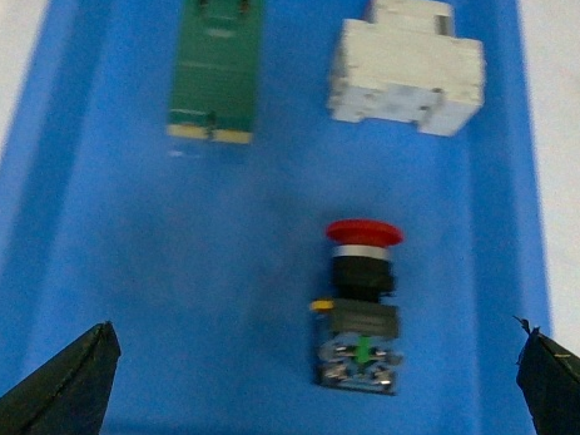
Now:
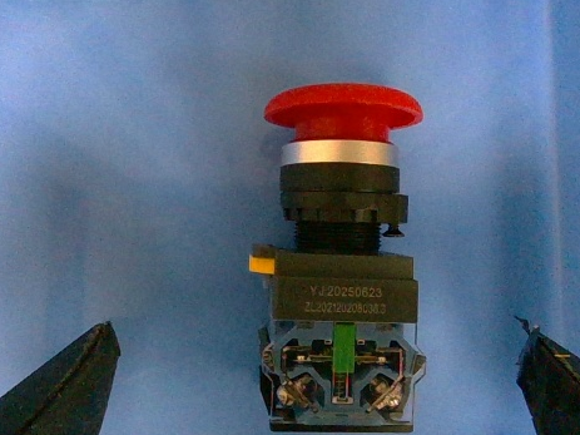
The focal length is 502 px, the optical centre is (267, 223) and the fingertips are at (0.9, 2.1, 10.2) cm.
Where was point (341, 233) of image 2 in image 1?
[362, 291]
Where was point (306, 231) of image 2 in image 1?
[343, 289]
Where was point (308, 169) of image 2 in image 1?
[348, 259]
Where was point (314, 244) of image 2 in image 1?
[348, 295]
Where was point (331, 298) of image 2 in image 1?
[358, 322]
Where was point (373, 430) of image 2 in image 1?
[376, 393]
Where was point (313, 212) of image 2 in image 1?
[349, 279]
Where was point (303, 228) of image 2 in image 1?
[342, 288]
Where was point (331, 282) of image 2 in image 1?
[358, 314]
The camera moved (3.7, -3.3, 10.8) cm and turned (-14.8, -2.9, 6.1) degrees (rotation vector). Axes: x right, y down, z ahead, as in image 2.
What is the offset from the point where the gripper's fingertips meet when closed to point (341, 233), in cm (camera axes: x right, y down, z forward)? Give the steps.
Match in image 1: (362, 291)
Lens distortion: small
Without the rotation = (362, 291) rotated by (14.8, 2.9, -6.1) degrees = (389, 149)
Parallax in y = 149 - 233 = -84 px
Pixels from centre = 149 - 223 = -74 px
Depth = (focal length · move down - pixels from centre · move ahead) / parallax = (502 · (-3.3) - (-74) · 10.8) / (-84) = (-1656.6 - (-799.2)) / (-84) = -857.4 / (-84) = 10.2 cm
Right of the camera = (x - centre x) · depth / focal length = (341 - 267) · 10.2 / 502 = 1.5 cm
Down from the camera = (y - centre y) · depth / focal length = (233 - 223) · 10.2 / 502 = 0.2 cm
From the fingertips = (right, down, depth) - fingertips = (1.5, 0.2, 10.2) - (0.9, 2.1, 10.2) = (0.6, -1.9, 0.0) cm
If I closed now, would that point be between the fingertips? maybe
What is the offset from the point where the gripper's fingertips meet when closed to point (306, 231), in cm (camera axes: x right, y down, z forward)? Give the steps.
Match in image 1: (343, 289)
Lens distortion: small
Without the rotation = (343, 289) rotated by (14.8, 2.9, -6.1) degrees = (369, 149)
Parallax in y = 149 - 231 = -82 px
Pixels from centre = 149 - 223 = -74 px
Depth = (focal length · move down - pixels from centre · move ahead) / parallax = (502 · (-3.3) - (-74) · 10.8) / (-82) = (-1656.6 - (-799.2)) / (-82) = -857.4 / (-82) = 10.5 cm
Right of the camera = (x - centre x) · depth / focal length = (306 - 267) · 10.5 / 502 = 0.8 cm
Down from the camera = (y - centre y) · depth / focal length = (231 - 223) · 10.5 / 502 = 0.2 cm
From the fingertips = (right, down, depth) - fingertips = (0.8, 0.2, 10.5) - (0.9, 2.1, 10.2) = (-0.1, -1.9, 0.3) cm
If I closed now, would that point be between the fingertips? maybe
